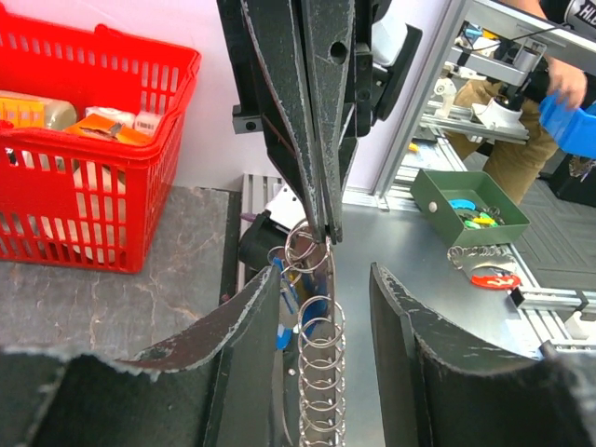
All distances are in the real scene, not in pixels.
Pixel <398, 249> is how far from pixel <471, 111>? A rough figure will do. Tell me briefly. I get 822 millimetres.
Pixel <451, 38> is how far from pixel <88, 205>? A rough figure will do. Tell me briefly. I get 613 millimetres.
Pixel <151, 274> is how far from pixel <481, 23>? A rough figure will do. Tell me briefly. I get 766 millimetres.
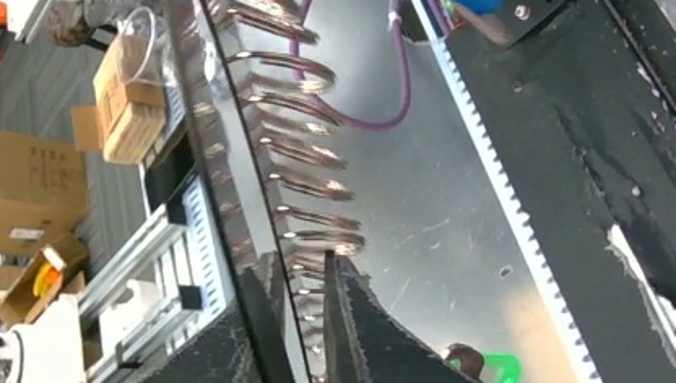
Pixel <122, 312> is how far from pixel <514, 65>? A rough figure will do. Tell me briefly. I get 606 millimetres.
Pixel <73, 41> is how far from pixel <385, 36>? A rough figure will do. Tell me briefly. I get 1261 millimetres.
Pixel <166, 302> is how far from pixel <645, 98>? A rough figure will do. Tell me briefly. I get 539 millimetres.
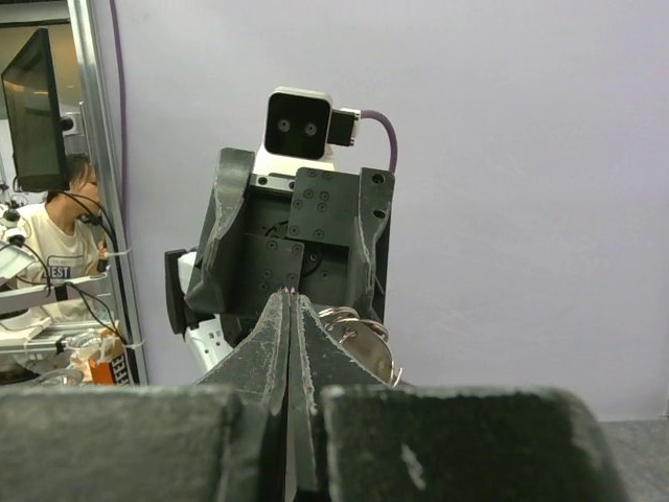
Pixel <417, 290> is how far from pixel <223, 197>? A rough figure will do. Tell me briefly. I get 633 millimetres.
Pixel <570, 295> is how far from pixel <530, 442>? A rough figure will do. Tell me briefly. I get 916 millimetres.
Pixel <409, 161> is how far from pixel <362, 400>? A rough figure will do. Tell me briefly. I get 764 millimetres.
